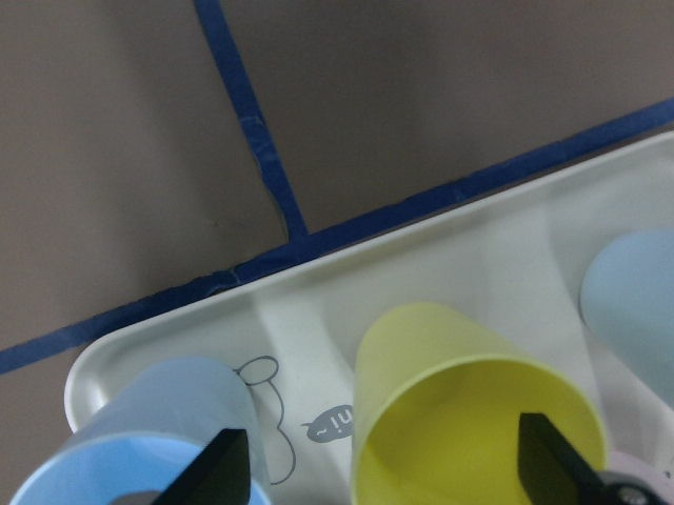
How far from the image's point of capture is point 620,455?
233 mm

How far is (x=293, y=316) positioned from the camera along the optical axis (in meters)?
0.21

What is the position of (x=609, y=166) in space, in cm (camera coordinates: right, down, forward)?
(11.5, -3.8, 20.9)

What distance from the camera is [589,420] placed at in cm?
14.7

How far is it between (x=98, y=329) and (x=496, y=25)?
8.33 inches

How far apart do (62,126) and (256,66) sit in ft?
0.27

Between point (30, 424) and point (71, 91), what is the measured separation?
0.15 meters

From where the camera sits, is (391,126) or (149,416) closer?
(149,416)

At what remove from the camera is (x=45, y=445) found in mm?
219

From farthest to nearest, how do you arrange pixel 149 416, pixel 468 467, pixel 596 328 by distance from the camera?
1. pixel 596 328
2. pixel 468 467
3. pixel 149 416

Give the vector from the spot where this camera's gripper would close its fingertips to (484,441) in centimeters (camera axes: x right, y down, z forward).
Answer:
(4.4, 1.5, 2.8)

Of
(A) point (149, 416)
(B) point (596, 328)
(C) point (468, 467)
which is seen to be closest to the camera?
(A) point (149, 416)

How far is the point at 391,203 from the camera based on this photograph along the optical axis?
0.692 feet

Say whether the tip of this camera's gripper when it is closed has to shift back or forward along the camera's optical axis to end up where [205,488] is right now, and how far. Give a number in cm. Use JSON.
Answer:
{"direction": "back", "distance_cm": 4.8}

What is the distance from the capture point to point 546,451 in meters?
0.13

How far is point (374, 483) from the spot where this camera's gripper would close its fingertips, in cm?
2.0

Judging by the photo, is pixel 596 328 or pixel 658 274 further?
pixel 596 328

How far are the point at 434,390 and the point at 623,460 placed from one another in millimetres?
98

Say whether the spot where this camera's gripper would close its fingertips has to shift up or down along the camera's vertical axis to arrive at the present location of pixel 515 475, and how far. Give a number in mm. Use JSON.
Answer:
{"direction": "down", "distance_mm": 20}

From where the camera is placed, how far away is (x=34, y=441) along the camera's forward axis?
0.22 meters

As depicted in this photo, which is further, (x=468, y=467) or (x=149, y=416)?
(x=468, y=467)

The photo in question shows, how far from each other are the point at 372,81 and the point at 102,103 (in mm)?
109

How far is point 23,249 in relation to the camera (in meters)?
0.20

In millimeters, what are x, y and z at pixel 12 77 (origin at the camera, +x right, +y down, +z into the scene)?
(-128, -69, 190)

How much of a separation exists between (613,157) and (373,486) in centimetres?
16.4

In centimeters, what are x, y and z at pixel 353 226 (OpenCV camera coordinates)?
(0.6, -1.2, 21.2)

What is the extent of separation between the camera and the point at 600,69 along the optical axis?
206 millimetres
